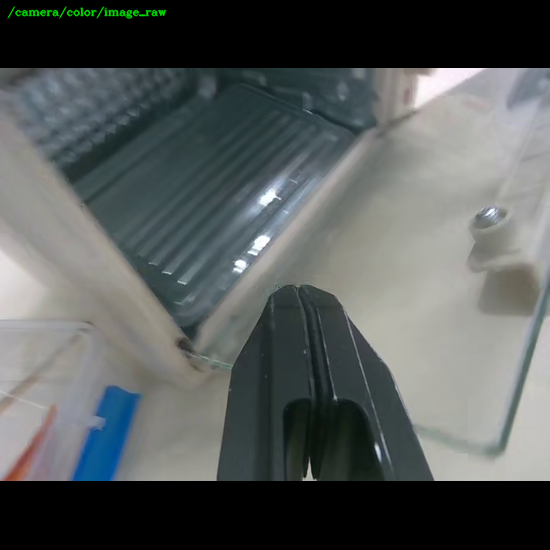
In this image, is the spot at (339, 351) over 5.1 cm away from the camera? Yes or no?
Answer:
yes
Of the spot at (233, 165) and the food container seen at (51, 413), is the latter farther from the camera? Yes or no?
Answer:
no
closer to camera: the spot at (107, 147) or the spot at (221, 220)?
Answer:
the spot at (221, 220)
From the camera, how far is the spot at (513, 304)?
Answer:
20 cm
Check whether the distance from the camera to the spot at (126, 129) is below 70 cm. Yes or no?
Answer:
yes
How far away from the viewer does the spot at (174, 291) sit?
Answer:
22 cm
